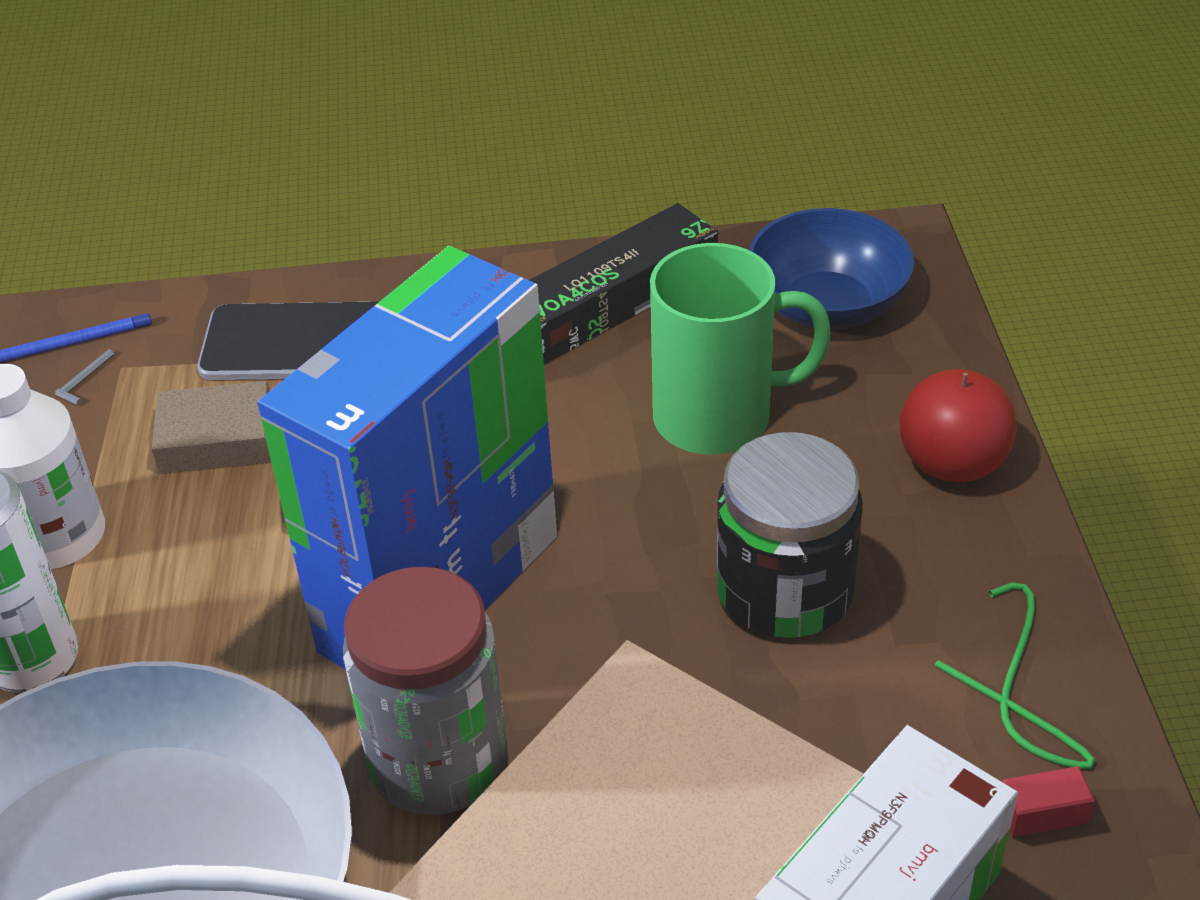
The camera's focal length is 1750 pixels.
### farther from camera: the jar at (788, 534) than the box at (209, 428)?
No

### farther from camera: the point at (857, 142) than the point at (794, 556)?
Yes

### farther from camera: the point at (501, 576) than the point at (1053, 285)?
No

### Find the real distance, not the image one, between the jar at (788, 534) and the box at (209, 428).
0.391 metres

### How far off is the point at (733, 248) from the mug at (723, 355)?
0.074 metres

